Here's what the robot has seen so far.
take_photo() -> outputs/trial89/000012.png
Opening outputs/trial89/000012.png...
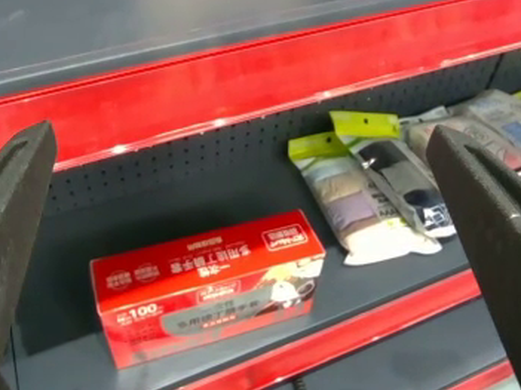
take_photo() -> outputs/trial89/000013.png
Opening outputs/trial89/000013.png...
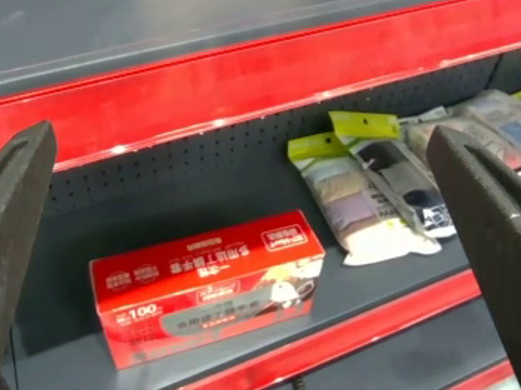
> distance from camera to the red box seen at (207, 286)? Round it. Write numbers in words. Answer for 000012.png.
Fifty centimetres.
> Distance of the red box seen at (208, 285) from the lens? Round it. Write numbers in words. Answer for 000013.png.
Fifty centimetres.
